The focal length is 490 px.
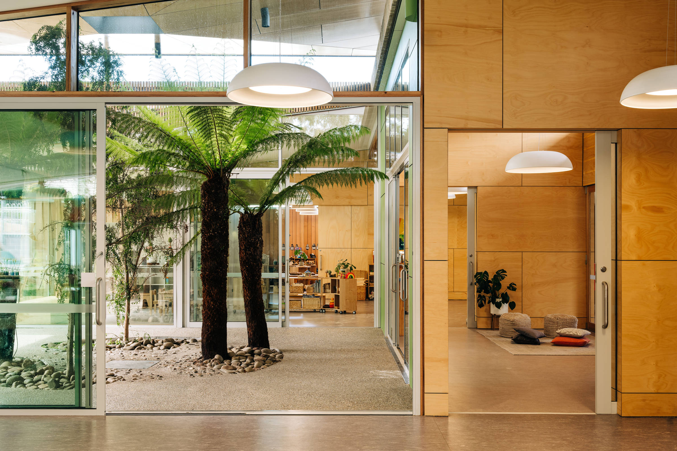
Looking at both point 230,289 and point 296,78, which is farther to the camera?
point 230,289

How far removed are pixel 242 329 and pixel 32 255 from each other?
4079mm

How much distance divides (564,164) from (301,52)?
370cm

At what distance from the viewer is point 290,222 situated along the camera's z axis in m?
12.2

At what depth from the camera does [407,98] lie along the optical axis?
3566mm

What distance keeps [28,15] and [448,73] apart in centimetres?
315

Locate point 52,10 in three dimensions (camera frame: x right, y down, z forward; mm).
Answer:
(-2132, -1605, 3684)

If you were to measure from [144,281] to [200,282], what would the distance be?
85 centimetres

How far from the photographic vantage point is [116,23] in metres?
3.71

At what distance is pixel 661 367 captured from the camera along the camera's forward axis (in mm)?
3545

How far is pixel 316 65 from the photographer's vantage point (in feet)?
12.2

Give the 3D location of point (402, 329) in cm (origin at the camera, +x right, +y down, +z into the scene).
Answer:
(73, 118, 559)

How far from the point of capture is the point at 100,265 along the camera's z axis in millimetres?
3547

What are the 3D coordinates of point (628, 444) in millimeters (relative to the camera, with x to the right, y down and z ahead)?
(1780, 1347, 3033)

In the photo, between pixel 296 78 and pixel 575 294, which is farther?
pixel 575 294

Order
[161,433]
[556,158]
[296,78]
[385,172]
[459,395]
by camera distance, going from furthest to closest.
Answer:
[385,172]
[556,158]
[459,395]
[161,433]
[296,78]

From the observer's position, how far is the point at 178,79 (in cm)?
364

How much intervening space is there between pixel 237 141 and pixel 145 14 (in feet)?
5.76

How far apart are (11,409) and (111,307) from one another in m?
4.08

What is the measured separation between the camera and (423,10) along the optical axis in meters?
3.53

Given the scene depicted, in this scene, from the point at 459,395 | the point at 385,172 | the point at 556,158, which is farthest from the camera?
the point at 385,172

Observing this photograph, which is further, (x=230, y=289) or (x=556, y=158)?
(x=230, y=289)

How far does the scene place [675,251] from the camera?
356 centimetres
